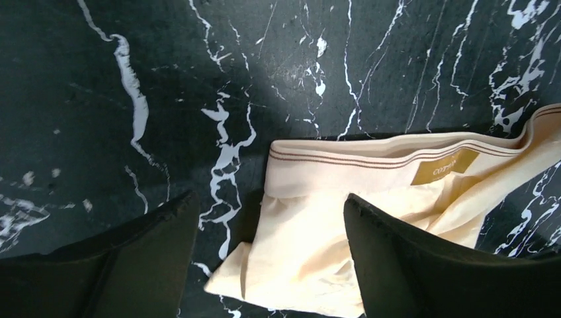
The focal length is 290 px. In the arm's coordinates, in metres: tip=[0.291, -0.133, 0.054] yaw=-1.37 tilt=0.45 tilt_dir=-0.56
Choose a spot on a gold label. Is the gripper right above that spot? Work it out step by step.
Gold label: at (435, 169)
Going straight down, the gripper lands at: (256, 167)
Offset right in the image: about 0.129 m
Offset up in the image: about -0.019 m
Image right, in the arm's axes = (cos(yaw), sin(yaw)) = (cos(-1.37), sin(-1.37)) = (0.199, -0.980)
Image up, in the arm's axes = (-sin(yaw), cos(yaw)) = (0.980, 0.199)
Move = offset right * image right + offset up * image up = 0.129 * (0.199, -0.980) + (-0.019) * (0.980, 0.199) = (0.007, -0.130) m
Goal = tip + move = (0.291, -0.133) + (0.007, -0.130) = (0.298, -0.263) m
Distance to move = sqrt(0.007^2 + (-0.130)^2) = 0.130 m
Lined up (within 0.02 m)? 0.130 >= 0.02, so no
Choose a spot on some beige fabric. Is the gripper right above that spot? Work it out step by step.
Beige fabric: at (289, 271)
Going straight down, the gripper lands at: (256, 167)
Offset right in the image: about 0.020 m
Offset up in the image: about -0.094 m
Image right, in the arm's axes = (cos(yaw), sin(yaw)) = (cos(-1.37), sin(-1.37)) = (0.199, -0.980)
Image up, in the arm's axes = (-sin(yaw), cos(yaw)) = (0.980, 0.199)
Move = offset right * image right + offset up * image up = 0.020 * (0.199, -0.980) + (-0.094) * (0.980, 0.199) = (-0.088, -0.038) m
Goal = tip + move = (0.291, -0.133) + (-0.088, -0.038) = (0.203, -0.171) m
Distance to move = sqrt((-0.088)^2 + (-0.038)^2) = 0.096 m
Lined up (within 0.02 m)? 0.096 >= 0.02, so no
